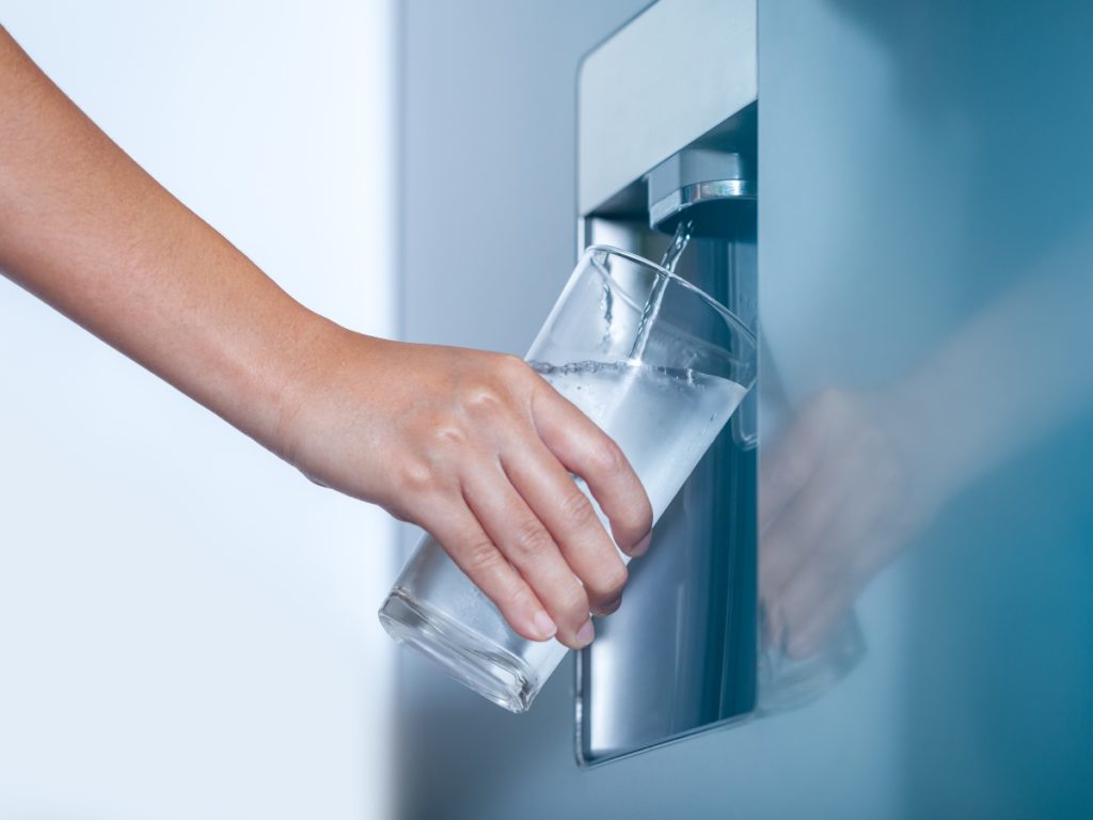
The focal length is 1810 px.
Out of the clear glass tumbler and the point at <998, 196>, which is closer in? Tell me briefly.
The nearer one is the point at <998, 196>.
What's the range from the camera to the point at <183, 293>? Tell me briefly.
Its depth is about 55.0 cm.
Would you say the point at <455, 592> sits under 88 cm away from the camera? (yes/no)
yes
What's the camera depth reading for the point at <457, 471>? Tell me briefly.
Estimated at 54.2 cm.
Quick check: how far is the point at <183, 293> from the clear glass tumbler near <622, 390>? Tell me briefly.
It comes to 13.9 cm.
